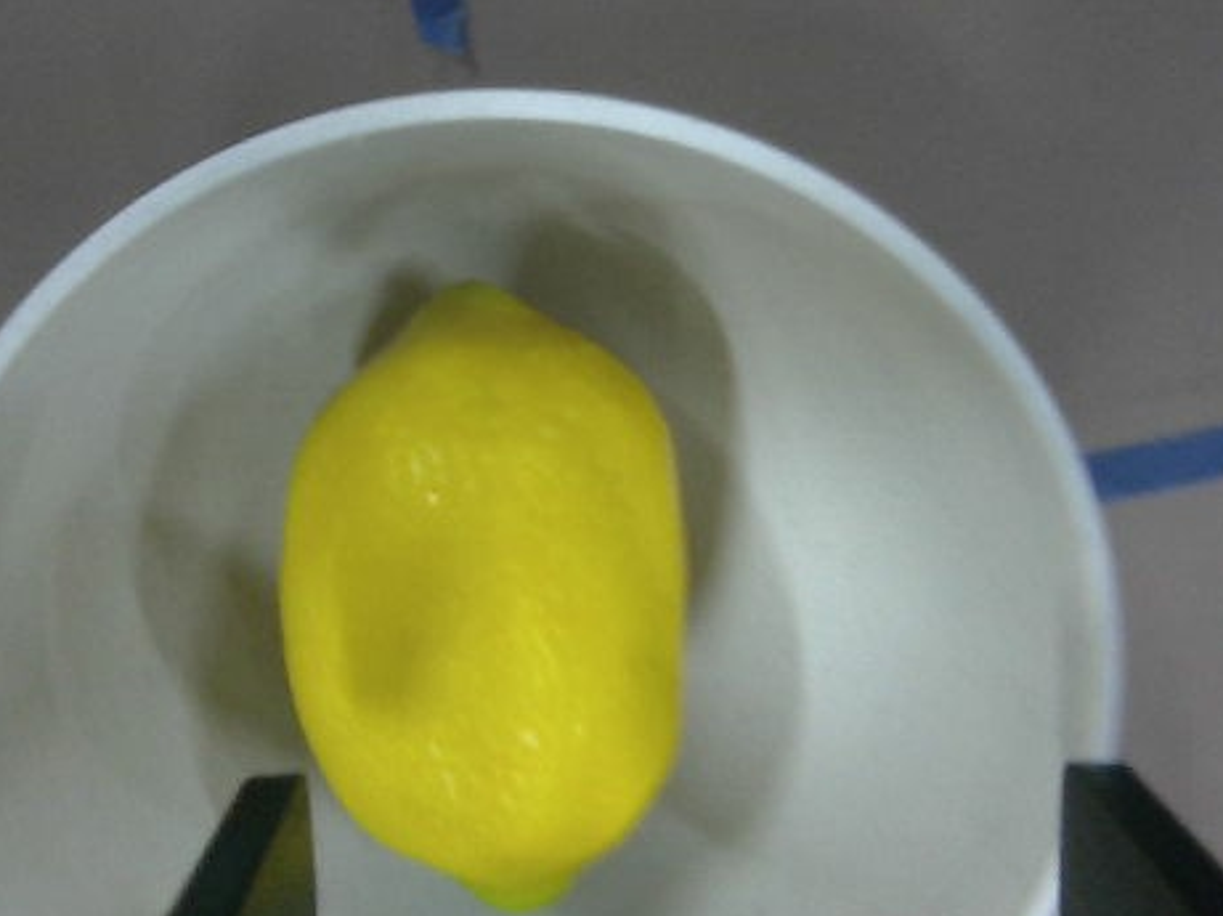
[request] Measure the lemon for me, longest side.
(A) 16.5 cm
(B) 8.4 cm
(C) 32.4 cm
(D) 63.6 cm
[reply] B
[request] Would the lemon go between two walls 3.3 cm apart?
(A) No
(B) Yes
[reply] A
